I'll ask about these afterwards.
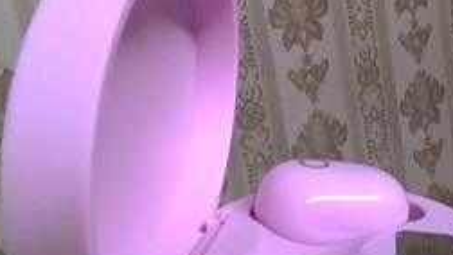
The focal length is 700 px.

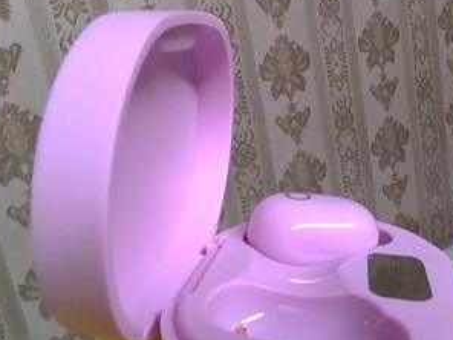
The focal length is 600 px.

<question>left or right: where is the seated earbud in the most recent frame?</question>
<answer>right</answer>
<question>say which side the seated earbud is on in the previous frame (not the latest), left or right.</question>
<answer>right</answer>
